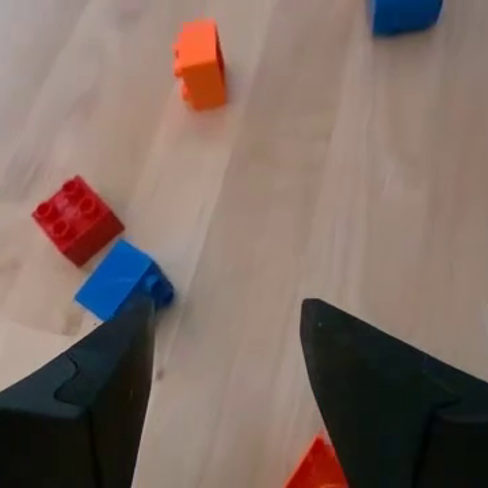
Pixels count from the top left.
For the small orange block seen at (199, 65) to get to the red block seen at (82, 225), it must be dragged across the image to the left.
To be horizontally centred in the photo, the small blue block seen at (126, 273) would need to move right.
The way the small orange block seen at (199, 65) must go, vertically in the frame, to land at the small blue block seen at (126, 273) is down.
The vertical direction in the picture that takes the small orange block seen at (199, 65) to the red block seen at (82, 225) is down.
